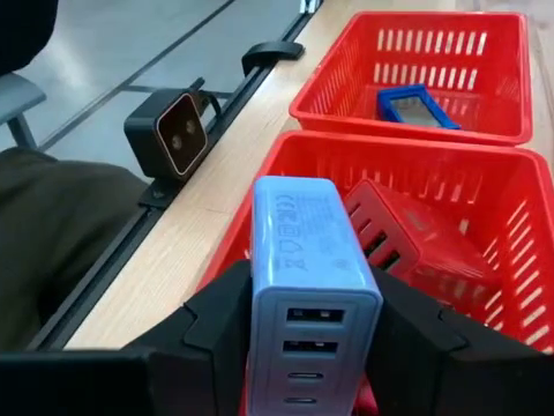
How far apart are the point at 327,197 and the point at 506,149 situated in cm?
9.6

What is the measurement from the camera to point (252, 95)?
1.098 feet

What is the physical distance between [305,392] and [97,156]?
186.1 cm

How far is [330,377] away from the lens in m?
0.086

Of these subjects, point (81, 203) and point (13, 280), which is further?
point (81, 203)

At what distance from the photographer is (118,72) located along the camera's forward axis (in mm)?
2413

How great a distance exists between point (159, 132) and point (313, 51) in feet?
0.735

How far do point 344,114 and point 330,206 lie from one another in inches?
7.21

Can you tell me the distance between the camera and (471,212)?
0.175 metres

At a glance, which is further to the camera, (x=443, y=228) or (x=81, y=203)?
(x=81, y=203)

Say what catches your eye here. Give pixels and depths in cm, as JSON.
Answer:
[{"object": "light blue blocky charger", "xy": [311, 288], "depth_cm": 7.6}]

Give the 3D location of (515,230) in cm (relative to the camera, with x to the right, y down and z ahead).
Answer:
(9.4, 0.9, 15.1)

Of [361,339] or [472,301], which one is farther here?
[472,301]

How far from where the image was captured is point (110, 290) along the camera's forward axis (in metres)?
0.198

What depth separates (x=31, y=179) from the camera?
529 mm

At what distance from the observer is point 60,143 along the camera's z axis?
1845 mm

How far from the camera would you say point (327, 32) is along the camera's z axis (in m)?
0.413

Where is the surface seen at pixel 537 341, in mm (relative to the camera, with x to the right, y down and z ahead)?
(81, 42, 119)
